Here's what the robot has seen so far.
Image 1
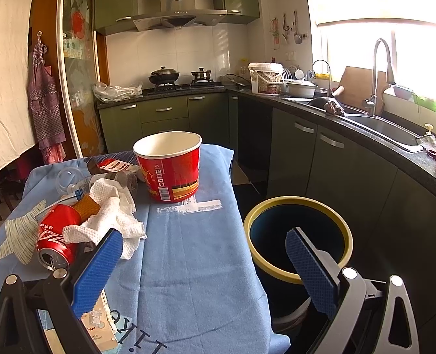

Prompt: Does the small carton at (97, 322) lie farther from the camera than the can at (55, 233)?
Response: nope

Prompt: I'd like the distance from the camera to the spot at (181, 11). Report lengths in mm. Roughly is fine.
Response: 1449 millimetres

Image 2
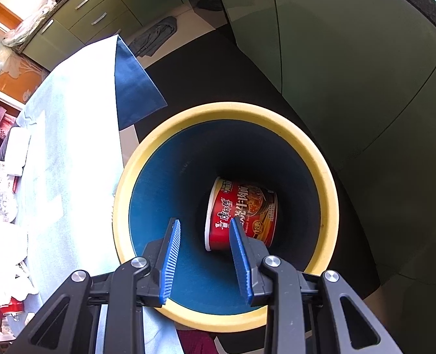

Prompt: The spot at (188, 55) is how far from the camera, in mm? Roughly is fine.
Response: 1074 millimetres

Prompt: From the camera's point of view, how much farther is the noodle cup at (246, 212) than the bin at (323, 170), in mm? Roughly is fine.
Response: 116 millimetres

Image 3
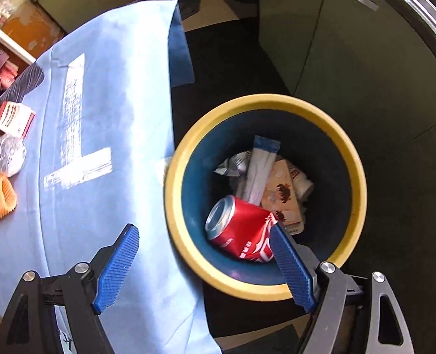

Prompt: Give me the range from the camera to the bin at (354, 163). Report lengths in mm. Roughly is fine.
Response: 197 millimetres

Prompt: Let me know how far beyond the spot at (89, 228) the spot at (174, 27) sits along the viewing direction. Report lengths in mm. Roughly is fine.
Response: 173 millimetres

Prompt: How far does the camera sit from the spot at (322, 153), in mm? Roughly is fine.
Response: 247 millimetres

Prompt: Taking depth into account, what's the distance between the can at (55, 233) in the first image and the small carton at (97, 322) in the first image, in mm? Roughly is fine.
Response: 159 millimetres

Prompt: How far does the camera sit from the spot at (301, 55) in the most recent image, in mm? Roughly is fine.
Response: 601 millimetres

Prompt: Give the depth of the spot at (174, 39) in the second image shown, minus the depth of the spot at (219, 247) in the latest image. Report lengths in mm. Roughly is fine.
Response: 961 millimetres

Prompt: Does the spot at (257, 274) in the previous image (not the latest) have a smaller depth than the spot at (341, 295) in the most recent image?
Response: nope

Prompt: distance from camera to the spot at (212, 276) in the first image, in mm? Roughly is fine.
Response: 239 millimetres

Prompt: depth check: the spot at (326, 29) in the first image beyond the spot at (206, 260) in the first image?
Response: yep

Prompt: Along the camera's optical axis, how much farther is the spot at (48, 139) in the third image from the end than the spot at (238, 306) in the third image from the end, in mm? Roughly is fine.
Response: 854 millimetres

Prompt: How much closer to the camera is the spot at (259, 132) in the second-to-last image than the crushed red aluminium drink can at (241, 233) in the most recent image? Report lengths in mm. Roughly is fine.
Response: 42 millimetres

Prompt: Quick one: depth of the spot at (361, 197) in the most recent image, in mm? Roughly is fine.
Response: 186 millimetres

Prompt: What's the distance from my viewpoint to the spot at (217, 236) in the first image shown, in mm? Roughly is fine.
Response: 303 millimetres

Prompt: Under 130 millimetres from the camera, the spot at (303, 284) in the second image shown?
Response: yep

